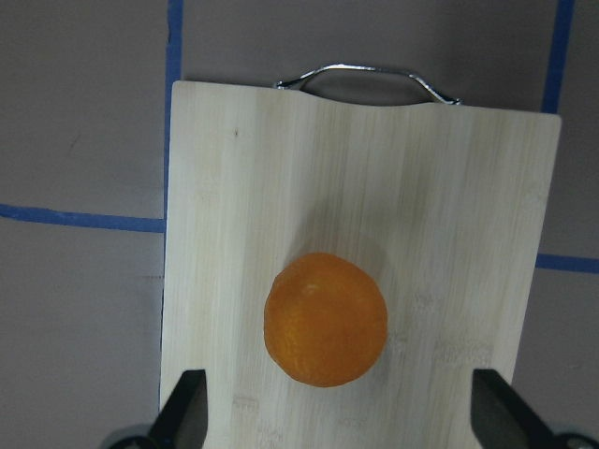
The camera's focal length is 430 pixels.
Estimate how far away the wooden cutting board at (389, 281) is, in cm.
28.6
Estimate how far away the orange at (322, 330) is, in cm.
23.7
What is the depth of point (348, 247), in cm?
28.5
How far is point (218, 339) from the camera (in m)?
0.303
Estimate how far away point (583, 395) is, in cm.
30.4
